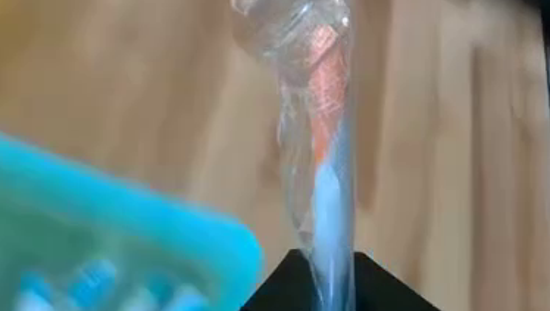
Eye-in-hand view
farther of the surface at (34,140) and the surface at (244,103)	surface at (244,103)
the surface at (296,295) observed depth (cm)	7.9
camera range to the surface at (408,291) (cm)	8.1
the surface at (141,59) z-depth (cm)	35.1
